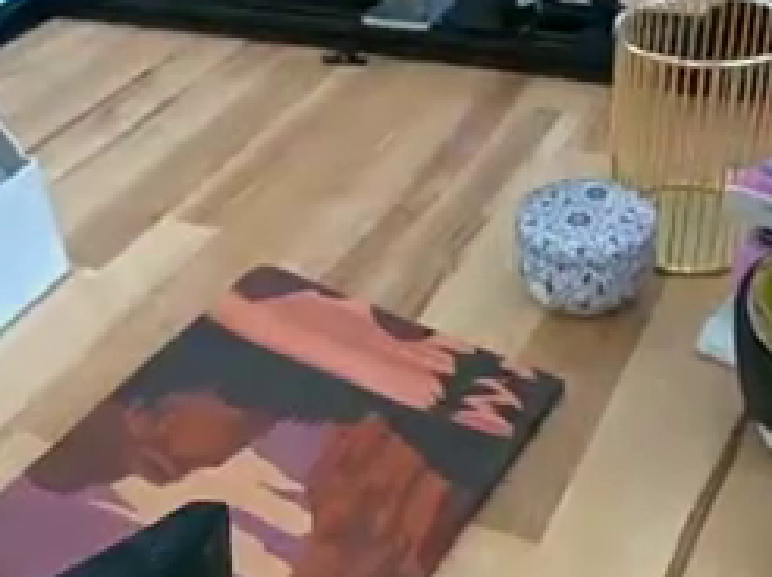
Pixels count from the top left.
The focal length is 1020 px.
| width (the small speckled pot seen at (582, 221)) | 5.9 centimetres |
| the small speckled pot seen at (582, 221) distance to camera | 45.5 centimetres |
